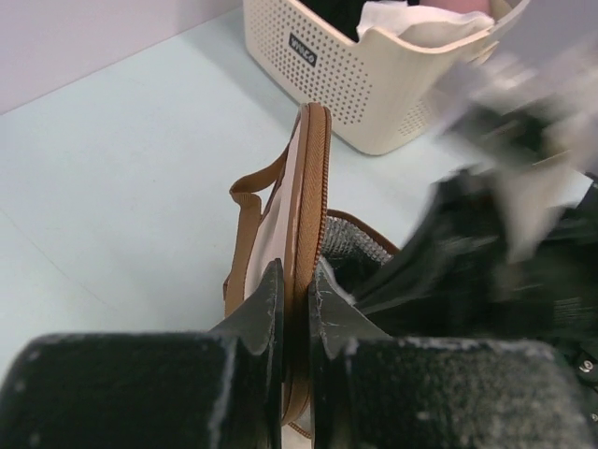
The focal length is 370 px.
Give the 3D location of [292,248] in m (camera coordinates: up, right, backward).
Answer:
(-0.007, -0.003, -0.118)

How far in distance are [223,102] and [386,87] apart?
0.27 meters

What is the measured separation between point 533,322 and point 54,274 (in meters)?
0.46

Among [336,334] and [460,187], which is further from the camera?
[460,187]

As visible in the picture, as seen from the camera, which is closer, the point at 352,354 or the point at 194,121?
the point at 352,354

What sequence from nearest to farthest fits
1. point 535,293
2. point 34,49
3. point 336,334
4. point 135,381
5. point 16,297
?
point 135,381 < point 336,334 < point 535,293 < point 16,297 < point 34,49

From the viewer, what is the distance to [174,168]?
505 millimetres

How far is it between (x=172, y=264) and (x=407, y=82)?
1.161ft

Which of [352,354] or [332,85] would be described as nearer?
[352,354]

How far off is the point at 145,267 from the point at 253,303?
375mm

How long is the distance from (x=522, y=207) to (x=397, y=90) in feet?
1.07

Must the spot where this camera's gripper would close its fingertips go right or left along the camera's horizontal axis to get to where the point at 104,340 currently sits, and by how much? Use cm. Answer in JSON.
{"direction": "left", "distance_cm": 1.7}

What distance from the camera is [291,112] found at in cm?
58.6

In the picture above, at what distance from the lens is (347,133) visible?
1.786 feet

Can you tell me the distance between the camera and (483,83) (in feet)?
0.43

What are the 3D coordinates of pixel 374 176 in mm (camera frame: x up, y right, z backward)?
(76, 107, -543)

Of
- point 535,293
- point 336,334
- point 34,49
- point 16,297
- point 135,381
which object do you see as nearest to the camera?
point 135,381

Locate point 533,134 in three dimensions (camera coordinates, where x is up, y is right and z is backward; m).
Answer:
(0.034, 0.086, -0.133)

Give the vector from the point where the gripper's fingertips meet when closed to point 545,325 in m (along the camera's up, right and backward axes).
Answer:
(-0.027, 0.114, -0.017)

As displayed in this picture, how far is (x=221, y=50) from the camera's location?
63.7 cm

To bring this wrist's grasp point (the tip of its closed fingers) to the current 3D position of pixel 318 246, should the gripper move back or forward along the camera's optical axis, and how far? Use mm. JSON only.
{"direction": "back", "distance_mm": 30}

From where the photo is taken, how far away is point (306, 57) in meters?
0.50

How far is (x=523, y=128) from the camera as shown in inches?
5.23

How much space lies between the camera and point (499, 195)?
0.16 meters

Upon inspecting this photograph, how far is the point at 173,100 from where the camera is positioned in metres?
0.57

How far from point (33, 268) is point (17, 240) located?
4.5 cm

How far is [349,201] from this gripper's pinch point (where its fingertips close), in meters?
0.38
